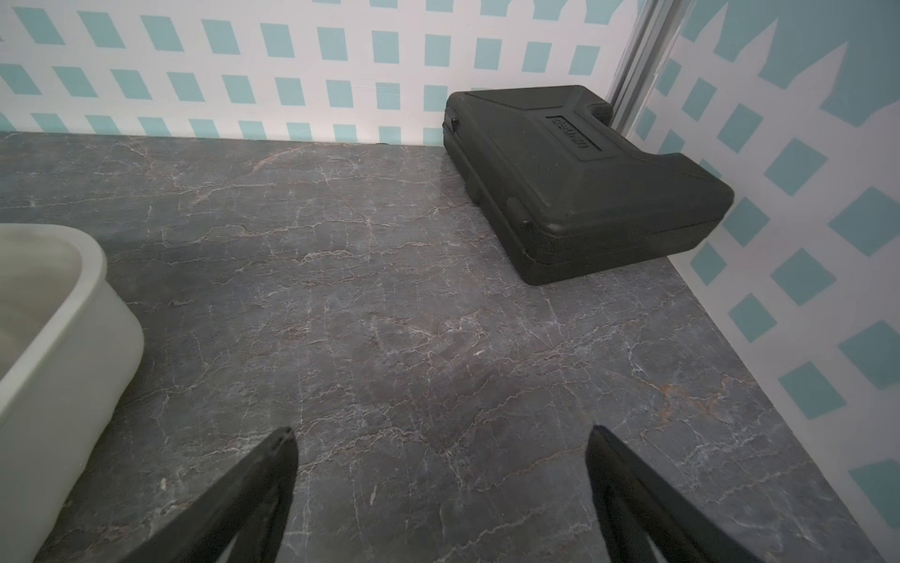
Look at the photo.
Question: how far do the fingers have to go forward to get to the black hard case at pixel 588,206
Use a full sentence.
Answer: Depth-wise, along the approach, the black hard case at pixel 588,206 lies in front of the fingers by 16.3 centimeters.

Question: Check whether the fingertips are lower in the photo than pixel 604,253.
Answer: Yes.

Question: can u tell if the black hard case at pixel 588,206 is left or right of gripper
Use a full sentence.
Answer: From the hand's current position, the black hard case at pixel 588,206 is to the right.

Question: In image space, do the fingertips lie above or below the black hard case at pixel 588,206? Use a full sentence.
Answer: The fingertips appear below the black hard case at pixel 588,206 in the image.

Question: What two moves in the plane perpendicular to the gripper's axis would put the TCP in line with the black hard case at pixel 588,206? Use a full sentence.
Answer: To line the gripper up with the black hard case at pixel 588,206 in its own frame, it should move 10.4 centimeters right and 2.7 centimeters up.

